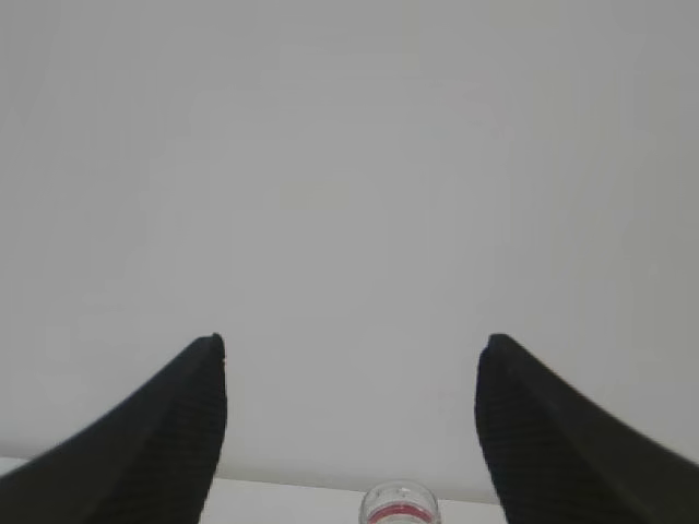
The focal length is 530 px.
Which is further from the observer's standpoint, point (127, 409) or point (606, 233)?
point (606, 233)

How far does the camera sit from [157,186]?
44.0cm

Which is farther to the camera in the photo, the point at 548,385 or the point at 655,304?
the point at 655,304

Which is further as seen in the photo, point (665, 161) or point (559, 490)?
point (665, 161)

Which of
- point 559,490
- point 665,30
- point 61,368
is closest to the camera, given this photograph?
point 559,490

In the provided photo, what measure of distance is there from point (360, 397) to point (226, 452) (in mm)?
157

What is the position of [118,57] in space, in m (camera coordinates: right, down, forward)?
(-0.177, -0.140, 0.409)

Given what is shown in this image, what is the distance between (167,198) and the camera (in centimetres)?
44.2

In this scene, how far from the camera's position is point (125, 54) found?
407 mm

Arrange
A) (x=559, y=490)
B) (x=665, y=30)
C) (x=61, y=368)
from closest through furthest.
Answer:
(x=559, y=490), (x=665, y=30), (x=61, y=368)

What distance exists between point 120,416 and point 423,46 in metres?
0.341

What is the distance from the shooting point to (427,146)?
1.285 ft

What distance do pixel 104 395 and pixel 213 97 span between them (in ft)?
1.049

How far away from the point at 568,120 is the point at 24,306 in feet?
1.635

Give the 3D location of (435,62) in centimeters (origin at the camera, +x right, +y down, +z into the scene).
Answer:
(5.8, -12.4, 37.2)

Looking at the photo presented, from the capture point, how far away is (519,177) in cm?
38.8

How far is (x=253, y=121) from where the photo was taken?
408mm

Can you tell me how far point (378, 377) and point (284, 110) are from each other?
0.777 feet

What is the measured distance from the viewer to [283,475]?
1.722 feet

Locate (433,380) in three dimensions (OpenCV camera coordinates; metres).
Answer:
(0.069, 0.118, 0.457)

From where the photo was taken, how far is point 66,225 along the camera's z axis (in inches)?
18.41

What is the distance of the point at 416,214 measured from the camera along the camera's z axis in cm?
41.0

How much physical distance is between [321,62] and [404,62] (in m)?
0.059
